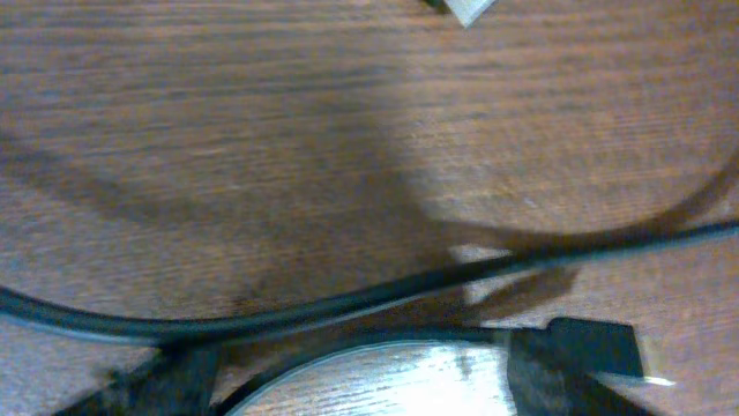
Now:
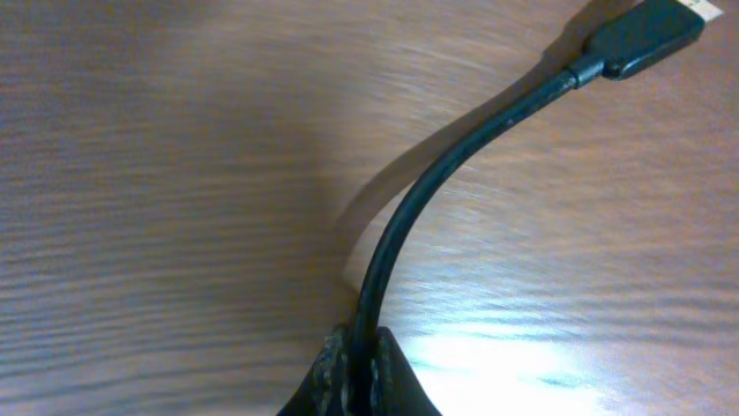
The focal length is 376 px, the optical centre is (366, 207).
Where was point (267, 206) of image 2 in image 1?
out of view
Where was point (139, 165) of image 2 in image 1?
out of view
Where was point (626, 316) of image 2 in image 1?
out of view
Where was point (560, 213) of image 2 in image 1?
out of view
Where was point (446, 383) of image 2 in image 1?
out of view
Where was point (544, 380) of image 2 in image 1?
out of view
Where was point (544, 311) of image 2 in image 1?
out of view
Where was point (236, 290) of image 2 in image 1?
out of view
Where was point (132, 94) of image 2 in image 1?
out of view
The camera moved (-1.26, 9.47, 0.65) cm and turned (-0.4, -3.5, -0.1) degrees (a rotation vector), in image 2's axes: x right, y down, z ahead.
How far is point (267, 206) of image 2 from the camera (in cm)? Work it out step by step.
In image 1: out of view, so can't triangulate
Depth by eye ≈ 9.7 cm
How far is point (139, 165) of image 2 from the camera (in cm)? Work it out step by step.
In image 1: out of view, so can't triangulate
Depth by eye ≈ 9.3 cm
